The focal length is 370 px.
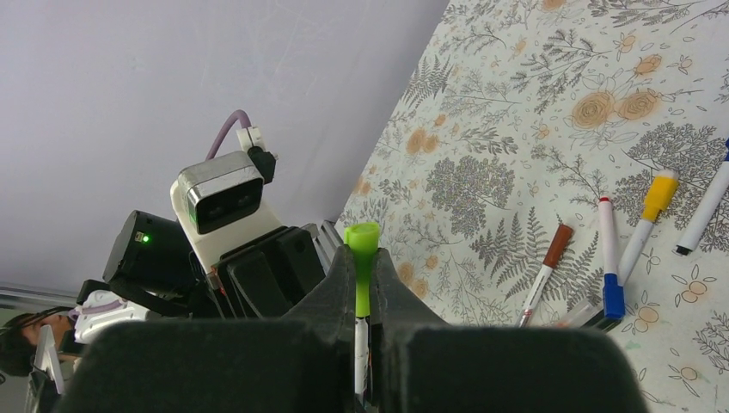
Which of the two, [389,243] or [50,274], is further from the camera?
[50,274]

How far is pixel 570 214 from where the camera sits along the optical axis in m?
0.35

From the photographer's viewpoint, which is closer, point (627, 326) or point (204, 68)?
point (627, 326)

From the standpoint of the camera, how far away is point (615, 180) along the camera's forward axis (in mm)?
327

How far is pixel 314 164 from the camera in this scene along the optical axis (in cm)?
73.6

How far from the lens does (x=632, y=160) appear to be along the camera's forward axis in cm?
32.0

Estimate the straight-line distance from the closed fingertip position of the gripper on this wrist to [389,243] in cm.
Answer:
43.6

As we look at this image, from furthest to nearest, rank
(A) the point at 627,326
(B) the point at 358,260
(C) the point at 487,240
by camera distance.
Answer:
(C) the point at 487,240
(A) the point at 627,326
(B) the point at 358,260

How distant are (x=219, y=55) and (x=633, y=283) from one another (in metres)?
0.62

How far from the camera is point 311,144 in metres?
0.72

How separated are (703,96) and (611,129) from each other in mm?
66

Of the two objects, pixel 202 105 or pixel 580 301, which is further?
pixel 202 105

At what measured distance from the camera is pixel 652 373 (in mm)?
266

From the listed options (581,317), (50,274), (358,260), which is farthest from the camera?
(50,274)

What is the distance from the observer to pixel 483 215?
1.442 ft

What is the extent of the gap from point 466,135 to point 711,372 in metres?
0.35

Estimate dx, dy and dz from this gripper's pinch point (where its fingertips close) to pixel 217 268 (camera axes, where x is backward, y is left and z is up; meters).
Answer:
(-0.070, 0.088, -0.017)

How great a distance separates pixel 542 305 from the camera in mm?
348

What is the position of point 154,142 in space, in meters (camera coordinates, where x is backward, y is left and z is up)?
(-0.617, 0.356, 0.115)

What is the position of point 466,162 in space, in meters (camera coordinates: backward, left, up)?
(-0.491, -0.130, 0.064)

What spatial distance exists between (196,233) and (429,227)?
1.129 feet

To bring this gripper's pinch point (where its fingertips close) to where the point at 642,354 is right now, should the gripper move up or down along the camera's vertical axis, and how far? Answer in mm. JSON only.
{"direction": "down", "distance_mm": 89}

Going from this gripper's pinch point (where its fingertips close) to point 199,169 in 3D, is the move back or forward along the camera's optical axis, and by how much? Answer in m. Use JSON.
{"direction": "forward", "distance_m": 0.057}

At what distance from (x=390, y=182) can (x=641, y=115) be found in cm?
36.7

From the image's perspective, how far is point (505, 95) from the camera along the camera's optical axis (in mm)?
470

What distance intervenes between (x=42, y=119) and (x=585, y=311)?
0.74 m

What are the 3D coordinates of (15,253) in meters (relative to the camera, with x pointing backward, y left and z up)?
(-0.616, 0.587, -0.070)
